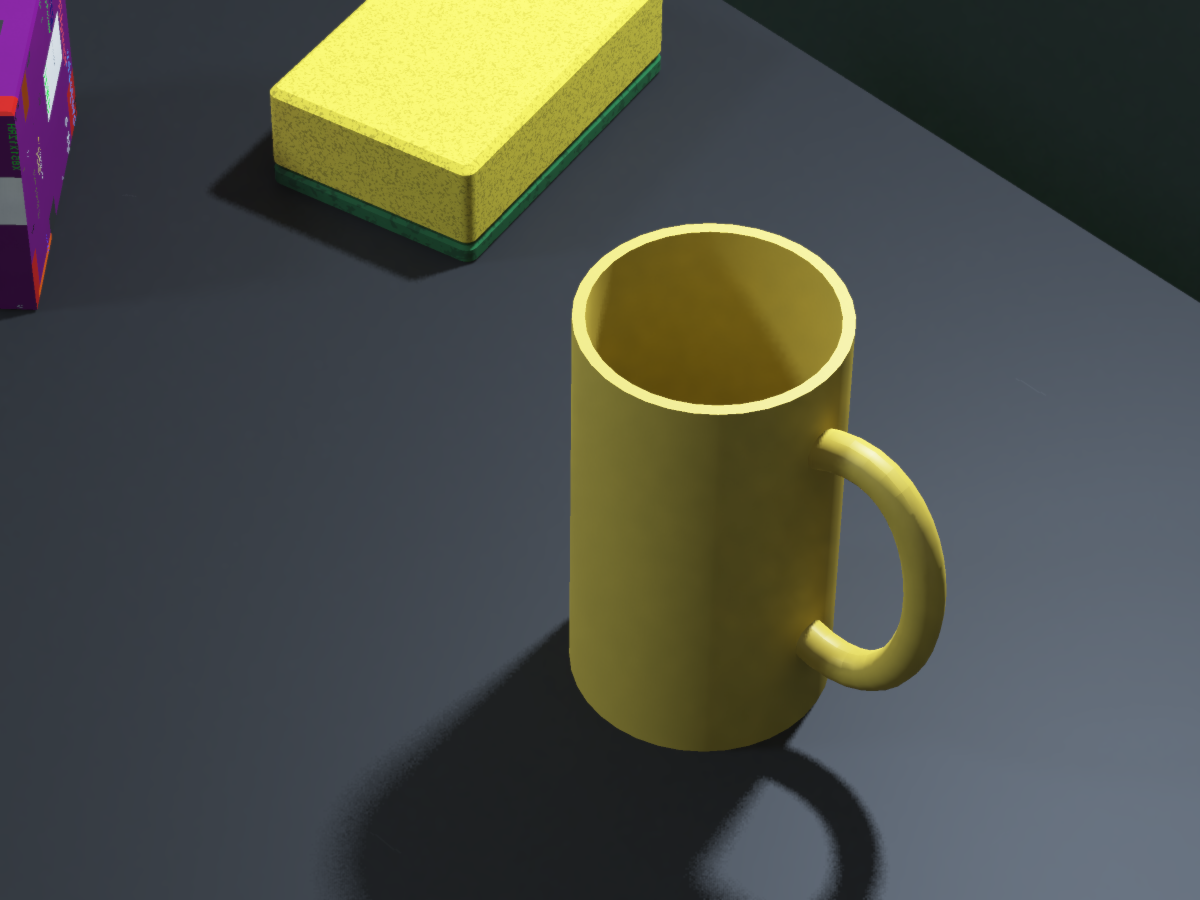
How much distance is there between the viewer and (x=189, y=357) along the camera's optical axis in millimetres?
1084

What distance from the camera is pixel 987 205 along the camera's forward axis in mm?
1132

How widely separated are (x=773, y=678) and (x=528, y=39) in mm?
240

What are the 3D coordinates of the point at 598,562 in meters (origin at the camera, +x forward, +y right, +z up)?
(0.956, 0.000, -0.027)

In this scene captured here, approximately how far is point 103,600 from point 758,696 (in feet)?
0.564

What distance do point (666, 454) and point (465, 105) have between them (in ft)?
0.726

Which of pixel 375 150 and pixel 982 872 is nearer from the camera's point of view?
pixel 982 872

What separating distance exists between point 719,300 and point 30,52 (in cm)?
22.1

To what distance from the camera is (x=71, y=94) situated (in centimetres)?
114.5

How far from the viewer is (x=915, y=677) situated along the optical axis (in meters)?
1.002

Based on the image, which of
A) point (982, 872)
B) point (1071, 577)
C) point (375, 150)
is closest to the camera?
point (982, 872)

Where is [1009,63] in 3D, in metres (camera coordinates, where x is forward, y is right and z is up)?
(1.467, 0.150, 0.141)

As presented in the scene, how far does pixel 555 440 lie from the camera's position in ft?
3.485

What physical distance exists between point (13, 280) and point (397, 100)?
0.383 ft

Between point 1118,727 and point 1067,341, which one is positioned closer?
point 1118,727

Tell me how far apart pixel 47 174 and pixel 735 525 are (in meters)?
0.271

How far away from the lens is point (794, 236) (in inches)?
44.17

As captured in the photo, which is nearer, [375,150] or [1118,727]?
[1118,727]

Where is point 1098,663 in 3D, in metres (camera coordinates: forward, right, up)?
(1.006, 0.125, -0.054)

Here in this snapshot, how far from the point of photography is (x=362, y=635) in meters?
1.011

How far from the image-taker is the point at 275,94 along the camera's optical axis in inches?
43.81

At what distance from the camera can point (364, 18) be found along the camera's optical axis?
1.135 m

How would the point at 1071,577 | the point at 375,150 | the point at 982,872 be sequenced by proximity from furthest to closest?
the point at 375,150
the point at 1071,577
the point at 982,872
